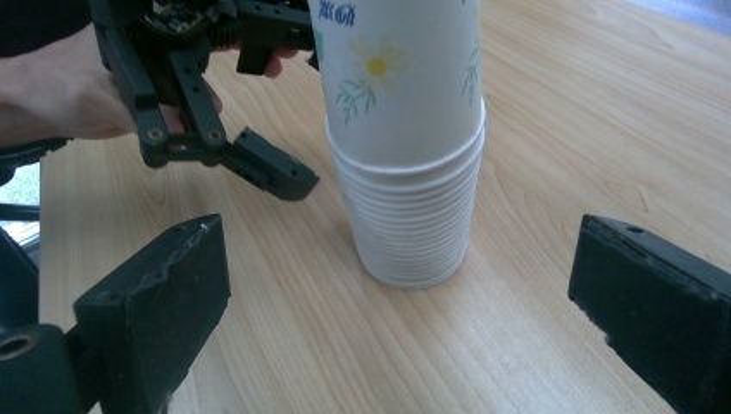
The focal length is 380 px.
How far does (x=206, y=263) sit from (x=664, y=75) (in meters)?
0.394

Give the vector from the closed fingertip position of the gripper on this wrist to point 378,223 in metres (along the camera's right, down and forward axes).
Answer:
(-0.002, 0.002, 0.066)

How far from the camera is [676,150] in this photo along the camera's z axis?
26.8 cm

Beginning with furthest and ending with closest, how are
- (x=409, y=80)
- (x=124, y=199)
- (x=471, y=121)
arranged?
(x=124, y=199)
(x=471, y=121)
(x=409, y=80)

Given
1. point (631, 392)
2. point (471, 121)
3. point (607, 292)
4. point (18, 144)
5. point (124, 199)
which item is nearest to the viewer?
point (607, 292)

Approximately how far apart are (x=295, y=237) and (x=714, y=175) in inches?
11.42

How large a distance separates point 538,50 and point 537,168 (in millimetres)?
155

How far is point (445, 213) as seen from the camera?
17.4 cm

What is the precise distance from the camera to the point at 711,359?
0.198 ft

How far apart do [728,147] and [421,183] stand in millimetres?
261

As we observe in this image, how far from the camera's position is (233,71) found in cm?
41.6

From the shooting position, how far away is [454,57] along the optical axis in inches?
4.79

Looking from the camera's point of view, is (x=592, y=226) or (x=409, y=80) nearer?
(x=592, y=226)

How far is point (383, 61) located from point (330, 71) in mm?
23

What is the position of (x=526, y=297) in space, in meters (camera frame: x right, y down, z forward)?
(0.095, 0.054, 0.220)

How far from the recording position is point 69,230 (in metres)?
0.306

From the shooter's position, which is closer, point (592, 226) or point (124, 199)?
point (592, 226)

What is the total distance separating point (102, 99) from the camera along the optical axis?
186mm

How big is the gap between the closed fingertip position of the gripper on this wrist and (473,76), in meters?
0.064

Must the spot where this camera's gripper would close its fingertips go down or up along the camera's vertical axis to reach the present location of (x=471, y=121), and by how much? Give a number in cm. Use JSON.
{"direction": "up", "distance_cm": 4.0}

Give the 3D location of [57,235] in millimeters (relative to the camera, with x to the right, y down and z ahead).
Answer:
(-252, 24, 305)

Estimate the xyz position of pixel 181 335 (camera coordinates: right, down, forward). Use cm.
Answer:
(-3.5, 2.5, 7.1)

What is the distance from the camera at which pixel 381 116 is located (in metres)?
0.131

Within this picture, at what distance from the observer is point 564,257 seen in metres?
0.231

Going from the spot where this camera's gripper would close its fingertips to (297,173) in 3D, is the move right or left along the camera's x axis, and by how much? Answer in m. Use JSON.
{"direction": "left", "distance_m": 0.038}

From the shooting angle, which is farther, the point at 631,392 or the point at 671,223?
the point at 671,223

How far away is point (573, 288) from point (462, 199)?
0.284 ft
